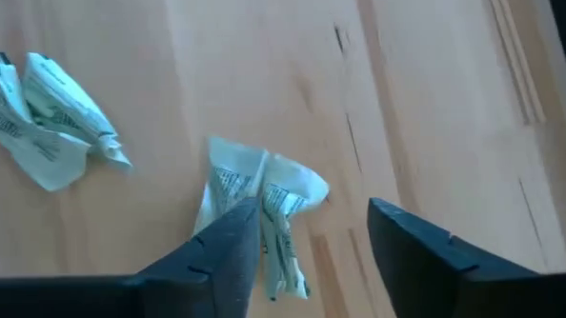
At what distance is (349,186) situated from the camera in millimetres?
139

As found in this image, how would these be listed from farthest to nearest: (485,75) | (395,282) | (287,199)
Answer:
(485,75) → (287,199) → (395,282)

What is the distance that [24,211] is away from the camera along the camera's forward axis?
13.3 cm

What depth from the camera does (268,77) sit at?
0.14 m

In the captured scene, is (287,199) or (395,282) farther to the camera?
(287,199)

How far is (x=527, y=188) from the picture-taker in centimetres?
14.2

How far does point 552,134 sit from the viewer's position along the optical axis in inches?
5.70

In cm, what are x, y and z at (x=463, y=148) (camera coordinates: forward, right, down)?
(14.3, 8.5, -0.5)

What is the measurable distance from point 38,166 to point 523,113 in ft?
0.72

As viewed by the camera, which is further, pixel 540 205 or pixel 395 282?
pixel 540 205

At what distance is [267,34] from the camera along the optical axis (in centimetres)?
14.3

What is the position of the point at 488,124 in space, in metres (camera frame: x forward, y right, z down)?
(0.144, 0.097, -0.017)

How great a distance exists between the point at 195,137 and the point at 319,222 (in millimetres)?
67

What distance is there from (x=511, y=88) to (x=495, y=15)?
0.04 meters

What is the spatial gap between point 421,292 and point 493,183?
0.10 metres

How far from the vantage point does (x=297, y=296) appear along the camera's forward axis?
0.13 m

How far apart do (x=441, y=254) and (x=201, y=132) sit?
4.20 inches

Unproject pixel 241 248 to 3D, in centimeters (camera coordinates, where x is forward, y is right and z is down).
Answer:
(8.0, -1.1, 2.3)

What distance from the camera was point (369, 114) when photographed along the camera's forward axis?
0.467ft

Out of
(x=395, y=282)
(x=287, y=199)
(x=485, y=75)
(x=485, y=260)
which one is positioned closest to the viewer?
(x=485, y=260)

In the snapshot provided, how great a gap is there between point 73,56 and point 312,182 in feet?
0.40

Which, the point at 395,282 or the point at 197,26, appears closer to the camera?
the point at 395,282

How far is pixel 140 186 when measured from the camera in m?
0.14
